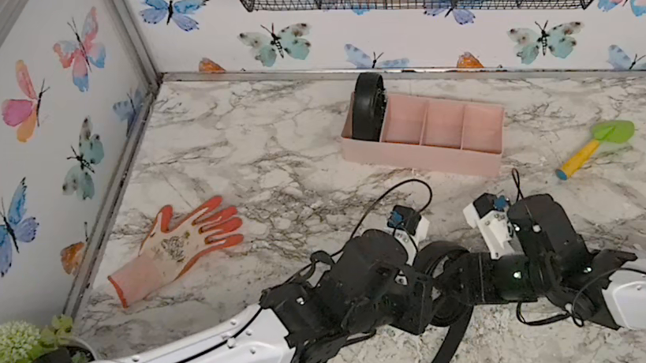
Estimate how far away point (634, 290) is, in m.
0.605
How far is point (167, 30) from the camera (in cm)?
118.3
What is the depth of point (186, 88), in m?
1.216
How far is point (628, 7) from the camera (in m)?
1.161
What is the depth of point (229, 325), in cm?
54.6
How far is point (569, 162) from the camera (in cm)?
108.5
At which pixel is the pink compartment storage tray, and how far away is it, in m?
(430, 132), 1.144 m
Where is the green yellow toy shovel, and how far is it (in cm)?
(611, 132), 111.7 cm
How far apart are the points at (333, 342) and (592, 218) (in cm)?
58.2
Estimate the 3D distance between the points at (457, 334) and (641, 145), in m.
0.541
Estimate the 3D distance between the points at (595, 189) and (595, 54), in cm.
33.1
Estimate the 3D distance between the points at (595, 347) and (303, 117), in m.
0.662
